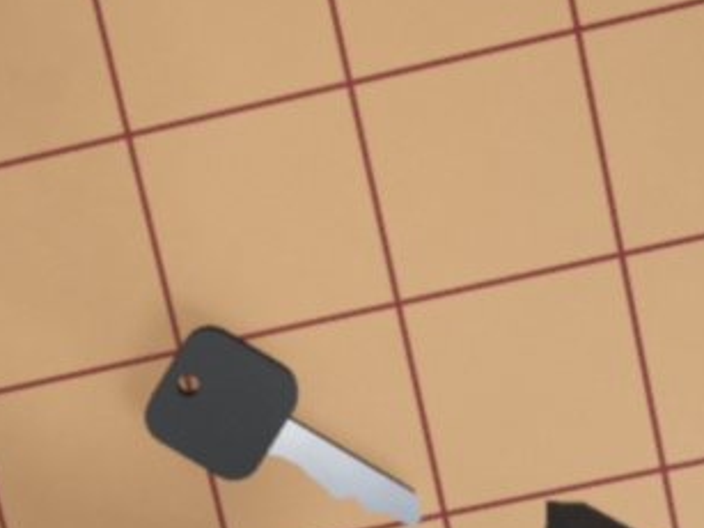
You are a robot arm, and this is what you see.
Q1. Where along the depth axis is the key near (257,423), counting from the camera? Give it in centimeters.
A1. About 14.7 centimeters

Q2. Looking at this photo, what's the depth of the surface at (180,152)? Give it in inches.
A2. About 5.5 inches

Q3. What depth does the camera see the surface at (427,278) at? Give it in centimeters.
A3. About 14.9 centimeters

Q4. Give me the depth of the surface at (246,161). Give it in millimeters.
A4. About 141 millimeters

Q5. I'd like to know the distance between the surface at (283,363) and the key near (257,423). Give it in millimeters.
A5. About 12 millimeters

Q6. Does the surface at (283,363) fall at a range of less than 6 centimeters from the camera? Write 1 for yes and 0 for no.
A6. 0

